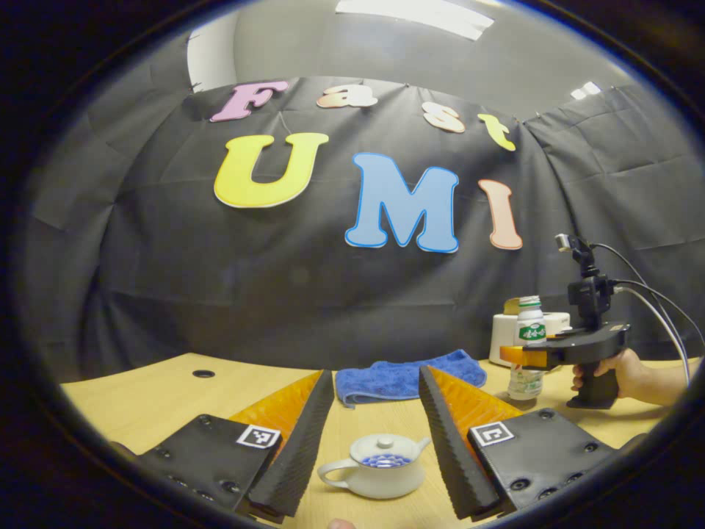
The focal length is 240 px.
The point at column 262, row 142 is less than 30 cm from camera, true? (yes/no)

no

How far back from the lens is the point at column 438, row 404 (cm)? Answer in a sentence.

The camera is separated from the point at column 438, row 404 by 8.9 cm.

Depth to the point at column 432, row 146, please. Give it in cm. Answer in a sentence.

The point at column 432, row 146 lies at roughly 74.5 cm from the camera.

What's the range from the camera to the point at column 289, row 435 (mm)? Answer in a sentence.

Seen from the camera, the point at column 289, row 435 lies at a depth of 69 mm.

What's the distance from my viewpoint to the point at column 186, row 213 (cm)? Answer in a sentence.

The camera sees the point at column 186, row 213 at a depth of 61.8 cm.

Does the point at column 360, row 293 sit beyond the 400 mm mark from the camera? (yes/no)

yes

